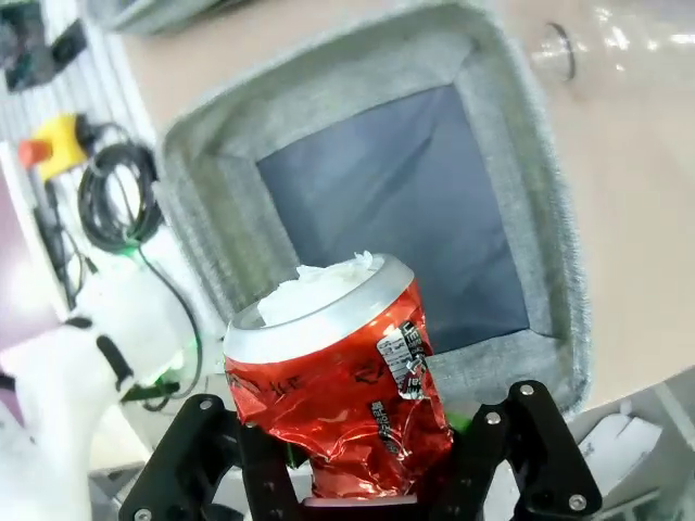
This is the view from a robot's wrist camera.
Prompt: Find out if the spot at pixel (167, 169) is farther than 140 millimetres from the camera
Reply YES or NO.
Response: YES

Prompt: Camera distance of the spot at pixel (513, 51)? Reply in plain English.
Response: The range from the camera to the spot at pixel (513, 51) is 16.6 centimetres.

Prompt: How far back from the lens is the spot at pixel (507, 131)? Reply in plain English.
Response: The spot at pixel (507, 131) is at a depth of 24.5 centimetres.

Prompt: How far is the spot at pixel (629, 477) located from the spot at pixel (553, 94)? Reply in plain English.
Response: The actual distance between the spot at pixel (629, 477) and the spot at pixel (553, 94) is close to 193.6 centimetres.

